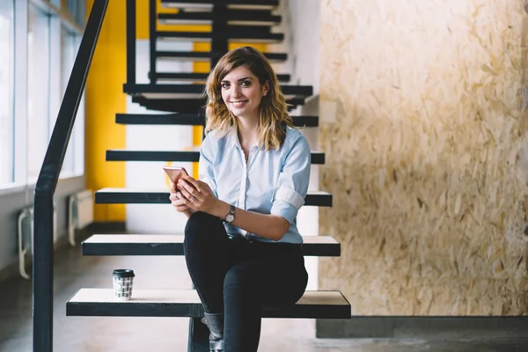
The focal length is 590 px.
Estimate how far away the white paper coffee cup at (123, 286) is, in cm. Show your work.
Edge pixels: (123, 269), (123, 300)
Real span ≈ 10.5 cm
Span in pixels = 300 - 269 = 31 px
Distance from the camera = focal length * real span / span in pixels = 590 * 10.5 / 31 = 199.8 cm
